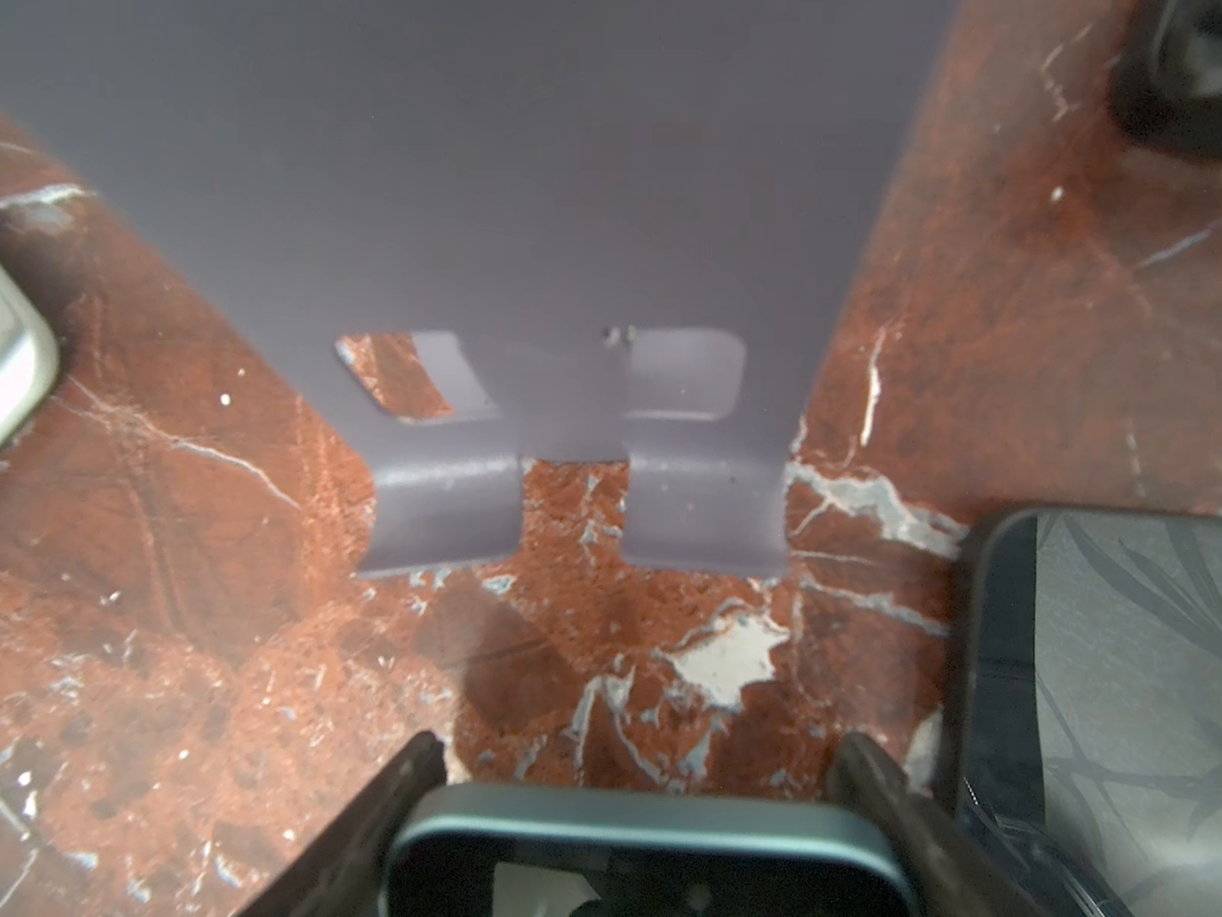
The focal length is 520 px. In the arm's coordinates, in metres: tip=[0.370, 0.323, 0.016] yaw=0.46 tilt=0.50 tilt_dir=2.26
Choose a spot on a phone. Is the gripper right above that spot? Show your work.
Phone: pixel (1168, 692)
Spot straight below the gripper: (630, 743)
Offset right in the image ≈ 0.092 m
Offset up in the image ≈ 0.014 m
Image right, in the arm's axes = (cos(yaw), sin(yaw)) = (cos(0.46), sin(0.46)) = (0.896, 0.444)
Image up, in the arm's axes = (-sin(yaw), cos(yaw)) = (-0.444, 0.896)
Move = offset right · image right + offset up · image up = 0.092 · (0.896, 0.444) + 0.014 · (-0.444, 0.896) = (0.076, 0.053) m
Goal = tip + move = (0.370, 0.323) + (0.076, 0.053) = (0.446, 0.376) m
Distance to move = √(0.076² + 0.053²) = 0.093 m
Lined up (within 0.02 m)? 0.093 ≥ 0.02, so no
